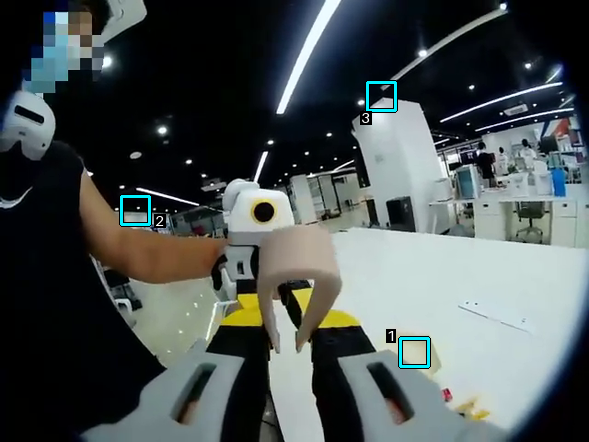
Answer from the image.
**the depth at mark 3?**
2613 mm

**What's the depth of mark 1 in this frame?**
320 mm

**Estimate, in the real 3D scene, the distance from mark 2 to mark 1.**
7374 mm

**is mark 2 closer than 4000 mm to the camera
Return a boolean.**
False

